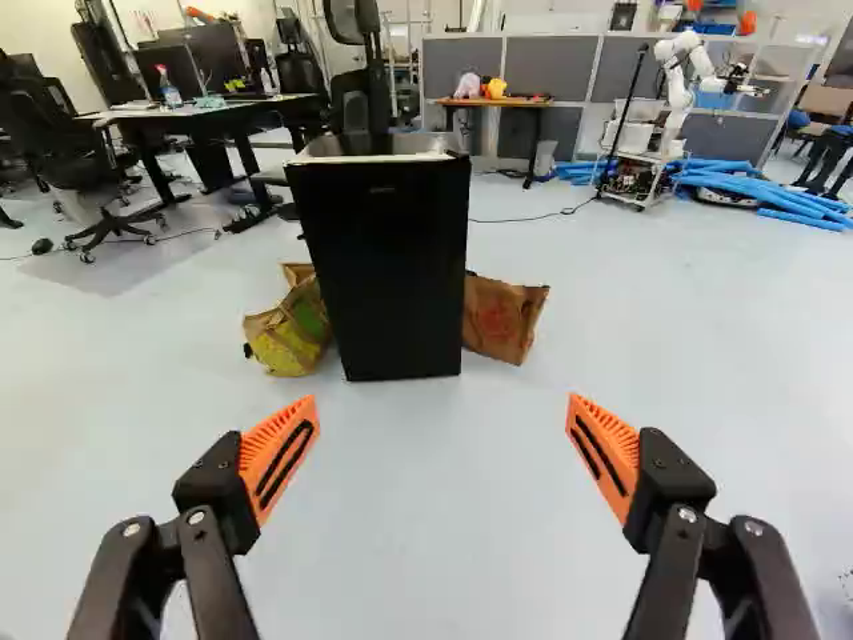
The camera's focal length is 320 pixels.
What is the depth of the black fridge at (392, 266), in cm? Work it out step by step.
Actual size ~ 45.2 cm
Endpoints: (316, 271), (466, 262)
Size in pixels = sqrt((466 - 316)**2 + (271 - 262)**2) = 150 px
Depth = focal length * actual size / size in pixels = 320 * 45.2 / 150 = 96.4 cm
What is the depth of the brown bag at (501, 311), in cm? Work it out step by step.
Actual size ~ 32.4 cm
Endpoints: (493, 358), (507, 283)
Size in pixels = sqrt((507 - 493)**2 + (358 - 283)**2) = 76 px
Depth = focal length * actual size / size in pixels = 320 * 32.4 / 76 = 136.4 cm
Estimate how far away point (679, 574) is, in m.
0.087
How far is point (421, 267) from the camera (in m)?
0.965
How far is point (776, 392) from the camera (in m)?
1.220
